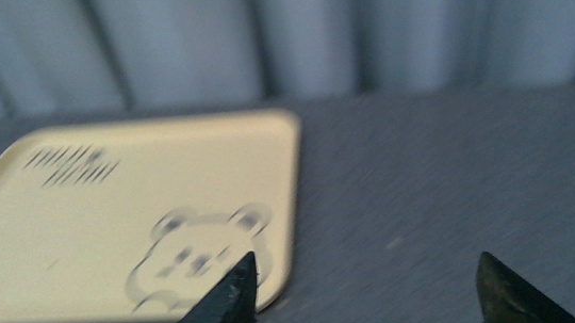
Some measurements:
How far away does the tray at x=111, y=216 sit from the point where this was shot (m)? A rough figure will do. 0.37
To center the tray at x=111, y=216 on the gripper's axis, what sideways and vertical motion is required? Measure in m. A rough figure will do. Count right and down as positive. [-0.20, 0.15]
